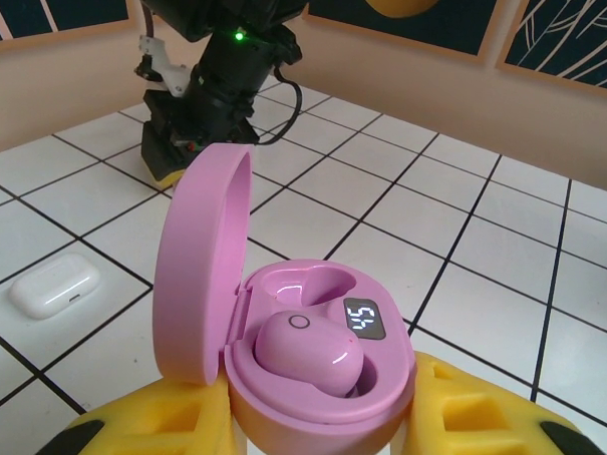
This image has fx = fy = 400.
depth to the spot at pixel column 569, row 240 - 450 millimetres.
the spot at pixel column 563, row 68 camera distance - 566 millimetres.
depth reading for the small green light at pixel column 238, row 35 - 311 millimetres.
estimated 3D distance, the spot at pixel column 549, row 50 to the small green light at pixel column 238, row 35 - 488 millimetres.
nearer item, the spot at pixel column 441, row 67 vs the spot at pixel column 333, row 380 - The spot at pixel column 333, row 380.
